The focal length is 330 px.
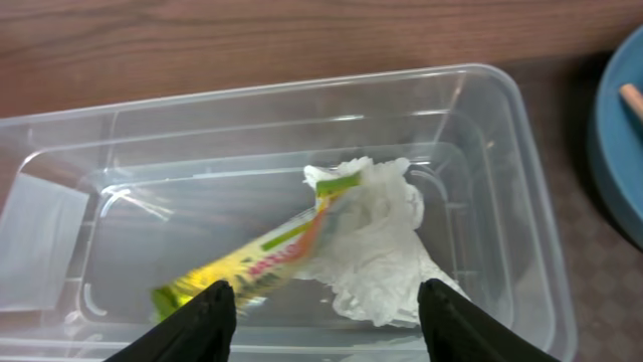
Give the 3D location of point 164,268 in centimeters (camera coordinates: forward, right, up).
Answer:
(25.6, -12.6, -6.9)

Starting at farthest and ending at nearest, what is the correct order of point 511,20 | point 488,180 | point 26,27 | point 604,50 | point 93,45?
point 26,27, point 93,45, point 511,20, point 604,50, point 488,180

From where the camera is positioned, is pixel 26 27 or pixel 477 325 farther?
pixel 26 27

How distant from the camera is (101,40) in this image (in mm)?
372

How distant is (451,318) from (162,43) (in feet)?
1.282

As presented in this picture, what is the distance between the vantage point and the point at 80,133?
0.209 m

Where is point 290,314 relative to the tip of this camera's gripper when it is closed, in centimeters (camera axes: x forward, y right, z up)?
(12.9, -2.2, -5.7)

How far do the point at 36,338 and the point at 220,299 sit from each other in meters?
0.269

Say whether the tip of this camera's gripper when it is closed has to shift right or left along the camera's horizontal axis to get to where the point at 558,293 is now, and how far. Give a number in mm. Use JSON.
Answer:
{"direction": "right", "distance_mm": 84}

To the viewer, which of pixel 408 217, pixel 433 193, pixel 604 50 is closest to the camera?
pixel 408 217

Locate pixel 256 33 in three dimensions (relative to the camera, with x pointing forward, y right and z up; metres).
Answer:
(0.332, -0.069, 0.151)

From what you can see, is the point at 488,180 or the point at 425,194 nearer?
the point at 488,180

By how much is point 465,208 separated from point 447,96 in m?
0.091

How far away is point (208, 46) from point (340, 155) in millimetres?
202

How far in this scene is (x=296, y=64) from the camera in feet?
1.013

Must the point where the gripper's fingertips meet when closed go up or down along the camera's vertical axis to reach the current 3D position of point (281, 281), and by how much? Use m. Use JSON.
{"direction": "down", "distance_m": 0.027}

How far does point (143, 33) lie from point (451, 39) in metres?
0.328

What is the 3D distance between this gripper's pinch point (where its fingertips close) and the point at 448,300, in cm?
3.6

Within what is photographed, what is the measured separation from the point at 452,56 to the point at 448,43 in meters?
0.015

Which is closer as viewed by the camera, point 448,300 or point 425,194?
point 448,300

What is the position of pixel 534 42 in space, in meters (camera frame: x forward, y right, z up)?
(0.270, 0.176, 0.116)

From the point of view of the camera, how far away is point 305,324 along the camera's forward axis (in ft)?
0.723

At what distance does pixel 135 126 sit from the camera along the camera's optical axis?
0.665 feet

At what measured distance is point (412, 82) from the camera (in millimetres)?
162

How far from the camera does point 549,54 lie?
0.264 meters

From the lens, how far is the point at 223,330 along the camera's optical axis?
0.087m

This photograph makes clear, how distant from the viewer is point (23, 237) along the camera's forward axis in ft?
0.735
